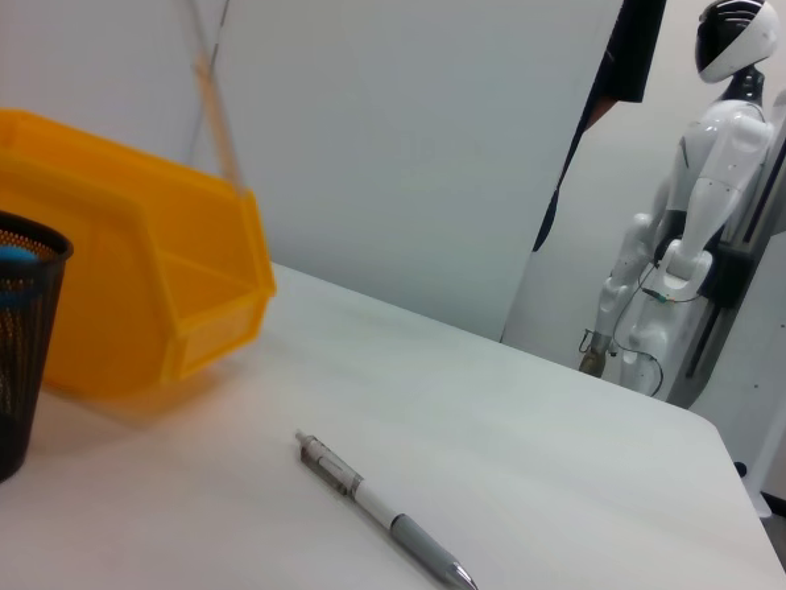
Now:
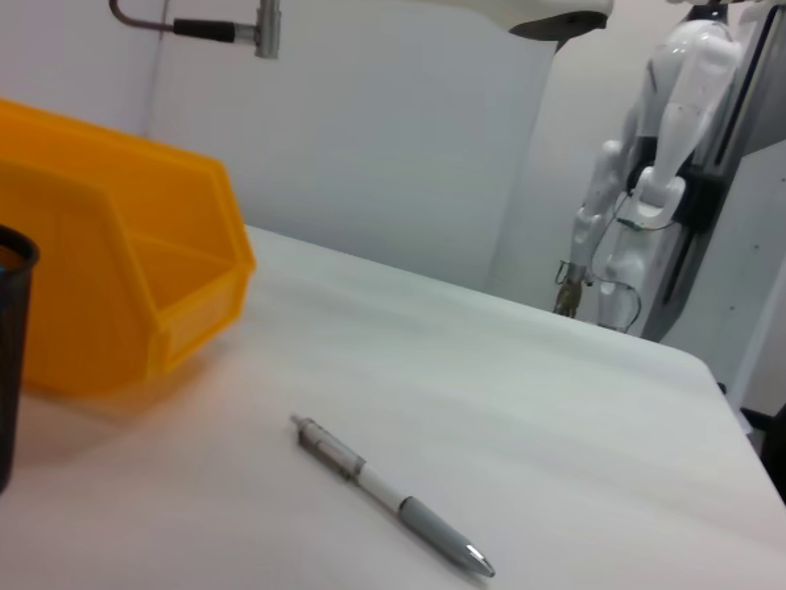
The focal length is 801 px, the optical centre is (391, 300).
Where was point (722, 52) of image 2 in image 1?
[754, 131]
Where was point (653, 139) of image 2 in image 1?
[682, 213]
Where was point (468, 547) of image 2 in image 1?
[455, 565]
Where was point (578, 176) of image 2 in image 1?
[607, 246]
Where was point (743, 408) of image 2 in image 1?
[763, 492]
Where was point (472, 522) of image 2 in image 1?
[462, 546]
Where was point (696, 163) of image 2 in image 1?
[725, 239]
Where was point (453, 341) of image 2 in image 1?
[462, 382]
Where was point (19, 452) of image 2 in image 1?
[35, 441]
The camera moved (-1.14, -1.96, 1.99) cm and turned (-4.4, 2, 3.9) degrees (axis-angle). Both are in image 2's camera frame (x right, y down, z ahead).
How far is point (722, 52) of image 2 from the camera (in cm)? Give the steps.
Match in image 1: (754, 131)
Lens distortion: small
With the camera's turn undone = (754, 131) rotated by (4.4, -2, -3.9) degrees = (713, 45)
Disparity in x = 713 − 722 = -9 px, too small to triangulate
Depth by eye ≈ 174.6 cm
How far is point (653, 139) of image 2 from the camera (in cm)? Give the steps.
Match in image 1: (682, 213)
Lens distortion: small
With the camera's turn undone = (682, 213) rotated by (4.4, -2, -3.9) degrees = (645, 133)
Disparity in x = 645 − 653 = -8 px, too small to triangulate
Depth by eye ≈ 195.3 cm
